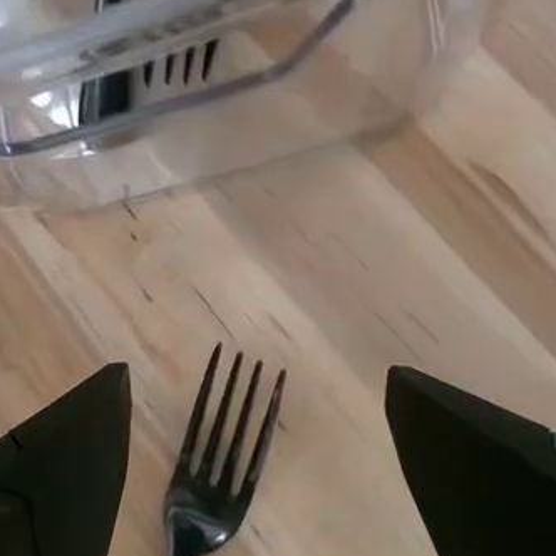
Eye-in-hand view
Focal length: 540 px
(1) Question for the scene: gripper goes 0.11 m ahead in its facing direction — is the tines located at [225, 417] still beyond it?
A. No
B. Yes
Solution: A. No
(2) In gripper terms, how much left/right and up/down until the tool tip points at the tines located at [225, 417]?
A. left 0.009 m; up 0.038 m
B. left 0.009 m; down 0.038 m
Solution: B. left 0.009 m; down 0.038 m
